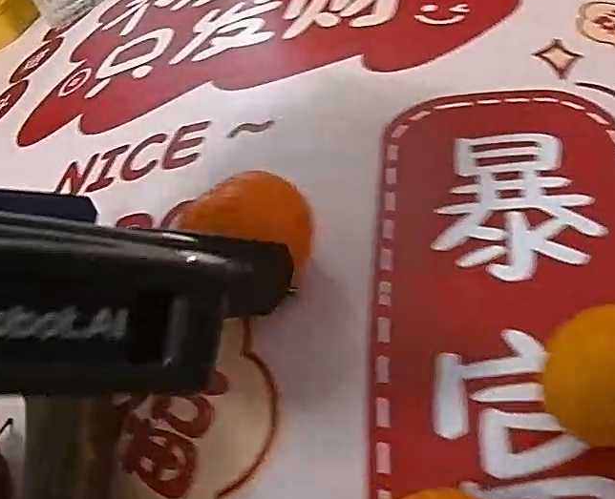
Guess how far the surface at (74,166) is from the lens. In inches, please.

About 12.0 in from the camera.

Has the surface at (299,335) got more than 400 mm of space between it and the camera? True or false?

False.

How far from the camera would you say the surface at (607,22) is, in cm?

That's 25.1 cm.

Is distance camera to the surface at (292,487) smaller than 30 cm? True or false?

True.

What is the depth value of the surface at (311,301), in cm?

I'd estimate 18.7 cm.

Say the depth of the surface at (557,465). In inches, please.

Roughly 5.0 in from the viewpoint.

